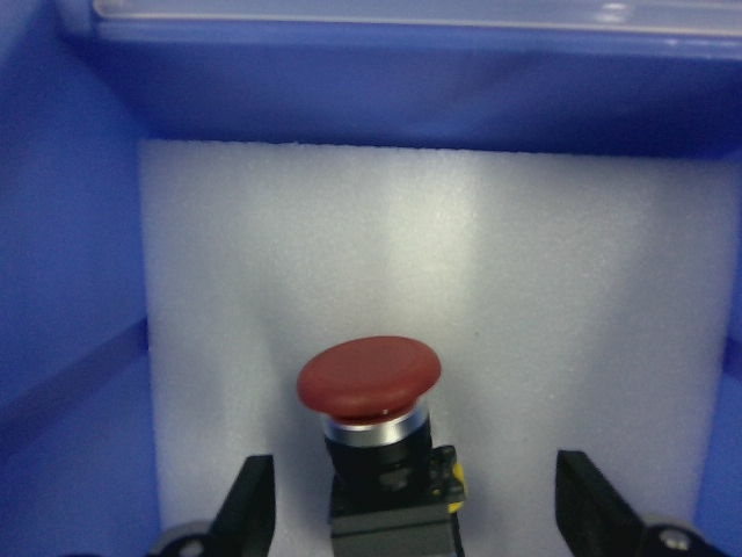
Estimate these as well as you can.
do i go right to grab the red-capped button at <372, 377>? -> no
